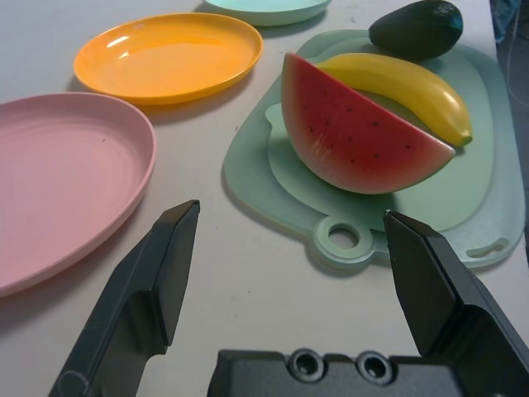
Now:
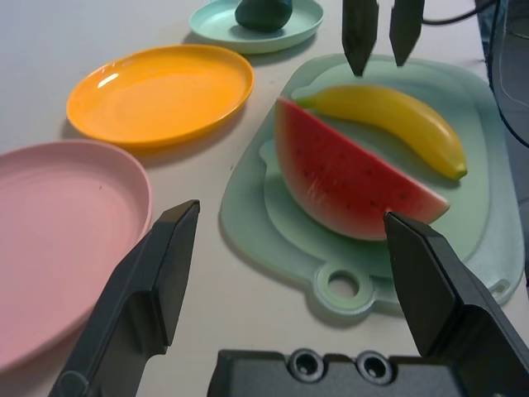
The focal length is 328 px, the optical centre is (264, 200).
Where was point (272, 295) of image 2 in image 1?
[272, 245]
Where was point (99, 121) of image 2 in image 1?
[106, 79]
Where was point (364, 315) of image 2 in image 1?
[363, 265]
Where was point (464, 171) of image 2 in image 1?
[469, 138]
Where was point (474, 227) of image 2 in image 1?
[476, 189]
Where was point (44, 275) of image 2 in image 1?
[46, 218]
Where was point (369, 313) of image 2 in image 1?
[368, 264]
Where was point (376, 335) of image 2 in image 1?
[374, 284]
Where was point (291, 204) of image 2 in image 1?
[295, 163]
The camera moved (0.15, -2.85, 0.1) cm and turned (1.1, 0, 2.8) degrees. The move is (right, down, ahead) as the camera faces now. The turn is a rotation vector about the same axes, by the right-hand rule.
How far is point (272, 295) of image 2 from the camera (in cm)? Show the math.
Same point in image 1: (272, 245)
Lens distortion: small
With the camera's turn undone = (272, 245) rotated by (-1.1, 0, -2.8) degrees = (274, 251)
Parallax in y = 251 - 295 = -44 px
Pixels from centre = 251 - 200 = 51 px
Depth = (focal length · move down - pixels from centre · move ahead) / parallax = (328 · (-2.85) - 51 · 0.1) / (-44) = (-934.8 - 5.1) / (-44) = -939.9 / (-44) = 21.4 cm
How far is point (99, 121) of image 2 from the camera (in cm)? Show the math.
Same point in image 1: (106, 79)
Lens distortion: small
With the camera's turn undone = (106, 79) rotated by (-1.1, 0, -2.8) degrees = (102, 94)
Parallax in y = 94 - 121 = -27 px
Pixels from centre = 94 - 200 = -106 px
Depth = (focal length · move down - pixels from centre · move ahead) / parallax = (328 · (-2.85) - (-106) · 0.1) / (-27) = (-934.8 - (-10.6)) / (-27) = -924.2 / (-27) = 34.2 cm
